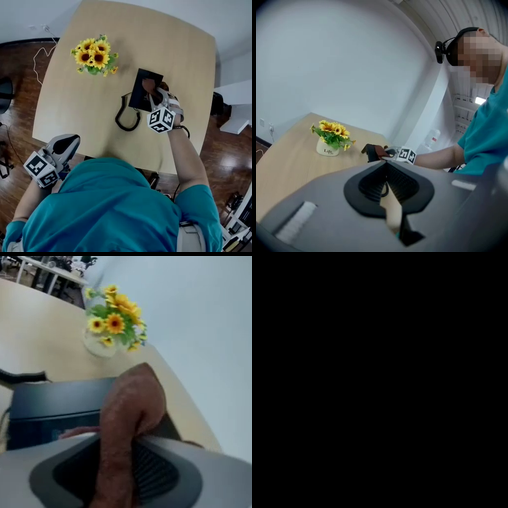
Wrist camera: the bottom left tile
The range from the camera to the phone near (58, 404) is 12.7 cm.
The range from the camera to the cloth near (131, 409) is 10.6 cm.
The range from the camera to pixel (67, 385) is 14.4 cm.
